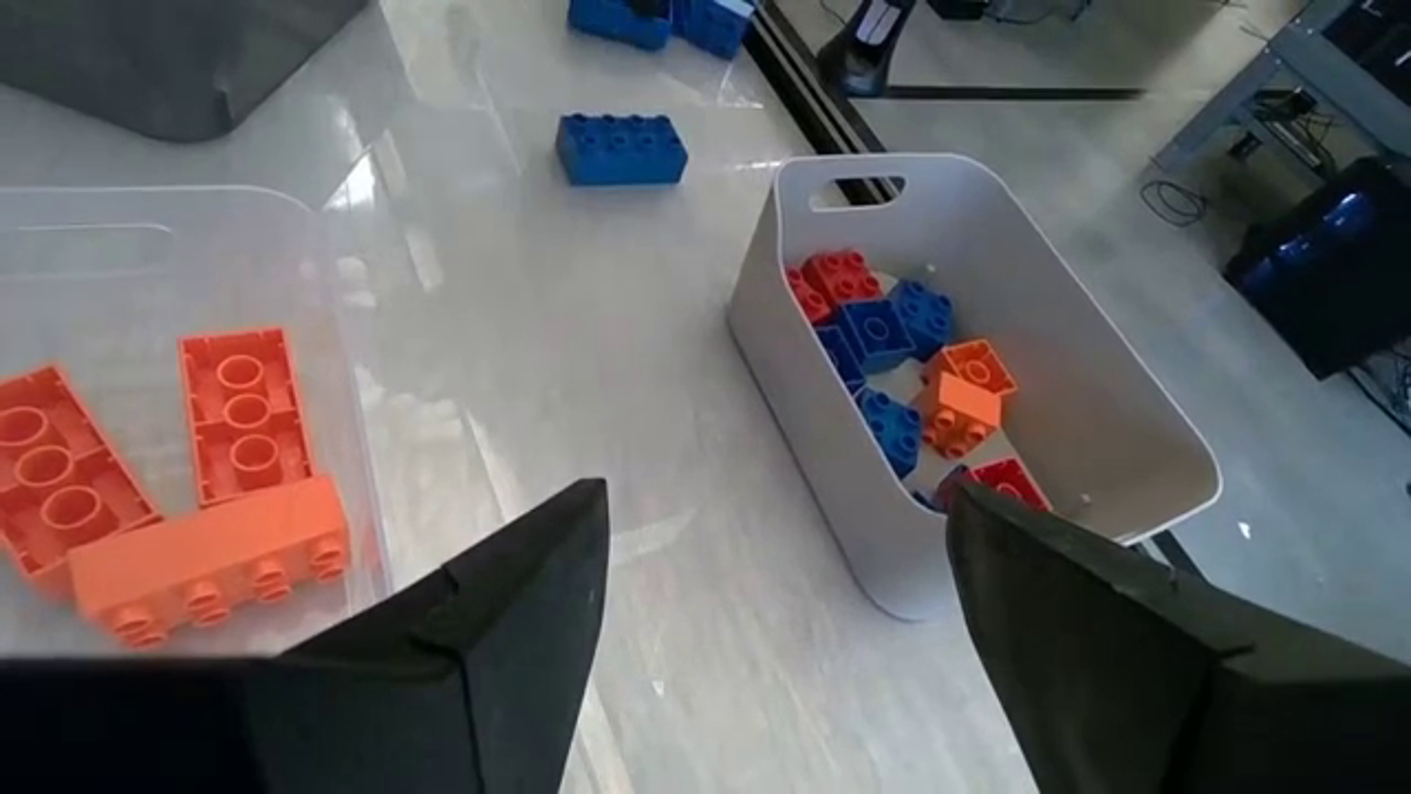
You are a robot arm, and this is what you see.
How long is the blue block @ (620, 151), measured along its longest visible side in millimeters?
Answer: 67 mm
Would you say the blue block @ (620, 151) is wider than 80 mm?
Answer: Nope
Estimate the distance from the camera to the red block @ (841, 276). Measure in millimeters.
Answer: 365 mm
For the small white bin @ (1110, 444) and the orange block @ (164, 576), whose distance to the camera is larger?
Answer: The small white bin
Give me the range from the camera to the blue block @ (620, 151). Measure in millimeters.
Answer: 374 mm
